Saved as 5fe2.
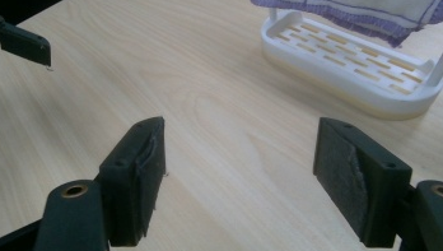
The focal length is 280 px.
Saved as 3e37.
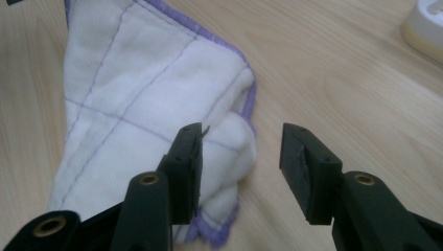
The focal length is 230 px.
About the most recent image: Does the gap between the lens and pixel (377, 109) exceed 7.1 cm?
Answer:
yes
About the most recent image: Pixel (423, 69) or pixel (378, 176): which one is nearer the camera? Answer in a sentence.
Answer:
In the depth comparison of pixel (423, 69) and pixel (378, 176), the closer one is pixel (378, 176).
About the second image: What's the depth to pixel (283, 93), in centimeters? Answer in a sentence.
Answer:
In camera coordinates, pixel (283, 93) has a depth of 18.3 cm.
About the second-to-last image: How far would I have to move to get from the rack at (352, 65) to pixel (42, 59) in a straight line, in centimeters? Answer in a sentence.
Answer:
The distance from the rack at (352, 65) to pixel (42, 59) is 27.4 cm.
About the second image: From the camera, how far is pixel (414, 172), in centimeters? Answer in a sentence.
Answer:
In camera coordinates, pixel (414, 172) has a depth of 14.2 cm.
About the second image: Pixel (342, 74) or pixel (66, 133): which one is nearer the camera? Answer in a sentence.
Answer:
Pixel (342, 74) and pixel (66, 133) differ in depth, and the closer of them is pixel (66, 133).
